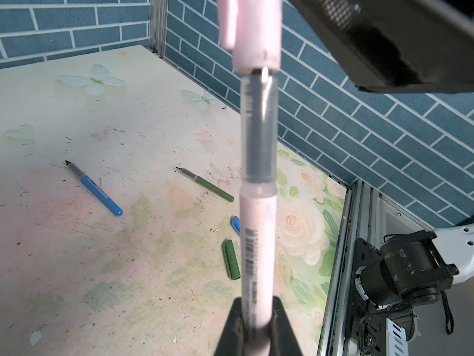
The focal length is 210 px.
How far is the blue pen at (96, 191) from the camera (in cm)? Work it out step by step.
Actual span: about 12.5 cm
Edges: (65, 160), (120, 216)
Apparent span = sqrt((120 - 65)^2 + (216 - 160)^2) = 78 px
Distance from the camera = focal length * actual span / apparent span = 210 * 12.5 / 78 = 33.7 cm
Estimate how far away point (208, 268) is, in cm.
32.7
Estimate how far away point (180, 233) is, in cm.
34.3
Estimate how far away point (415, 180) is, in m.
0.58
